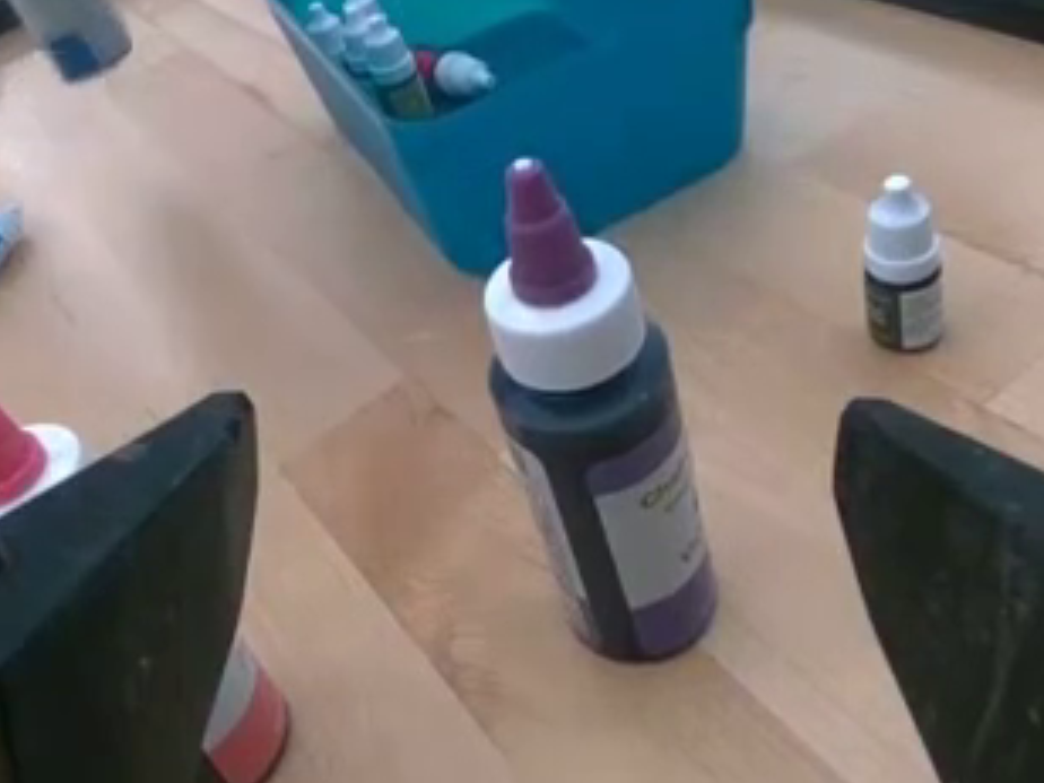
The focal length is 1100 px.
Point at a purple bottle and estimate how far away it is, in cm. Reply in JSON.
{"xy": [591, 486], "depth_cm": 20.2}
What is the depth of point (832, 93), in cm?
38.5
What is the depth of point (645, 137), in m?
0.348
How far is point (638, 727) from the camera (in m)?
0.227
